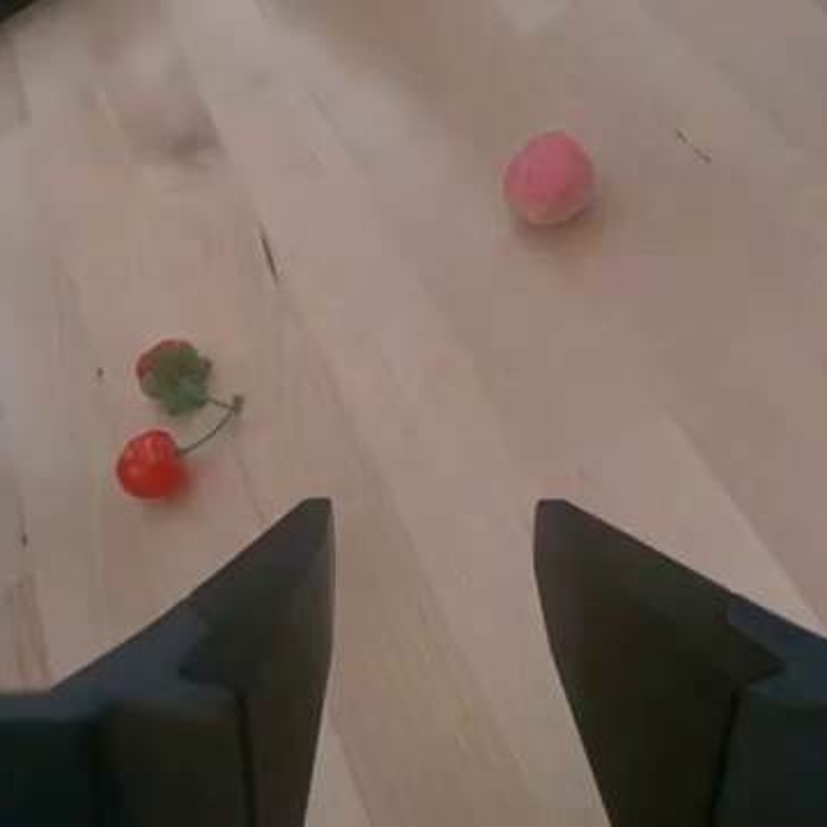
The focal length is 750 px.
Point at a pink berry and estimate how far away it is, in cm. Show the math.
Position in the image: (552, 171)
Edge pixels: (519, 213), (582, 150)
Size in pixels = sqrt((582 - 519)^2 + (213 - 150)^2) = 89 px
Actual size ≈ 3.1 cm
Depth = focal length * actual size / size in pixels = 750 * 3.1 / 89 = 26.1 cm
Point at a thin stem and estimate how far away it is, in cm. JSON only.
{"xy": [230, 405], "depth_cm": 29.7}
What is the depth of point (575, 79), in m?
0.313
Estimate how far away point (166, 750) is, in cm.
3.9
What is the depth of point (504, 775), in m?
0.213
